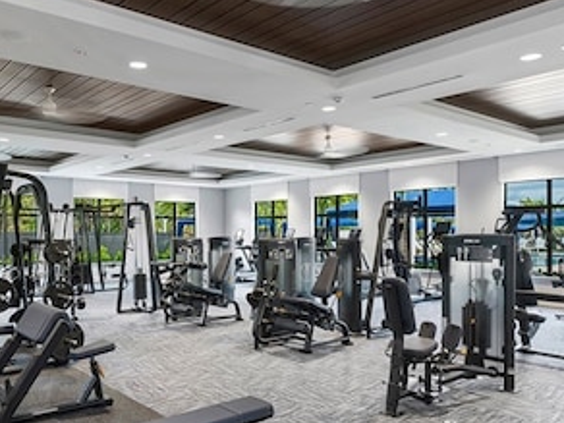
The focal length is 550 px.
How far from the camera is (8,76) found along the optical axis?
17.6 ft

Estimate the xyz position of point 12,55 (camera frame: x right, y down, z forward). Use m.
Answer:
(-2.08, -1.20, 4.01)

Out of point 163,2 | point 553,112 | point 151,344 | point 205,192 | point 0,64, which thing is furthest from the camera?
point 205,192

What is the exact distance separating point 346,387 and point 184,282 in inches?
160

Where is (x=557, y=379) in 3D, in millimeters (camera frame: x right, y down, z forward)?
(2537, 1573, 5447)

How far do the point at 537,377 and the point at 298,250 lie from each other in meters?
3.84

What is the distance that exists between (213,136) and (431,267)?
6.02 metres

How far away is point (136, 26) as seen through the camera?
379 centimetres

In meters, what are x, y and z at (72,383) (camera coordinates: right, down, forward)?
(-1.96, 1.59, 4.92)

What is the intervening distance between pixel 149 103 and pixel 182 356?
122 inches

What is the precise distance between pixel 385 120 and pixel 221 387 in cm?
392

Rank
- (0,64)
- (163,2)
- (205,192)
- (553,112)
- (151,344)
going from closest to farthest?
(163,2) < (0,64) < (151,344) < (553,112) < (205,192)

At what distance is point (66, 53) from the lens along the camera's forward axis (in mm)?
4059

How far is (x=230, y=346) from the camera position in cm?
660

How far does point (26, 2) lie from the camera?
3205mm

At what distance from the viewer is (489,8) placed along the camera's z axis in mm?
4124

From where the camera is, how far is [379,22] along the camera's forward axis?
14.1 ft

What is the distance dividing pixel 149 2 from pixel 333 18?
1.36 meters

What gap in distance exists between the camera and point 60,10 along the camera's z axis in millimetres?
3370

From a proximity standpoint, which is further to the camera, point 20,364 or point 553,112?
point 553,112

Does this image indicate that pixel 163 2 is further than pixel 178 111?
No

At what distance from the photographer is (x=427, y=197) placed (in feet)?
41.5
